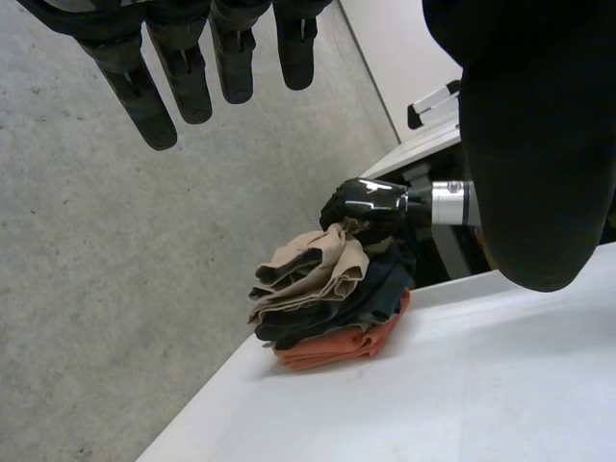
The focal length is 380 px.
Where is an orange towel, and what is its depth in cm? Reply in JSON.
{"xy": [347, 344], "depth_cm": 56.8}
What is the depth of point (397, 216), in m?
0.539
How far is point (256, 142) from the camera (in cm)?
122.0
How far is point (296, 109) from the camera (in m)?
1.532
